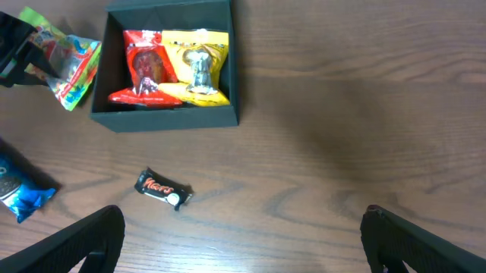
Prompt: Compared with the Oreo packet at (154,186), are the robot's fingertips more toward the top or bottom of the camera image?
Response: bottom

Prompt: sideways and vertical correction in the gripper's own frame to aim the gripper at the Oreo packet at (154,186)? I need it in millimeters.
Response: left by 126, then down by 143

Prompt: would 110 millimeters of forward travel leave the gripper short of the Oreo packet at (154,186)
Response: yes

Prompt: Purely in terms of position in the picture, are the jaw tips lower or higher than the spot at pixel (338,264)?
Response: higher

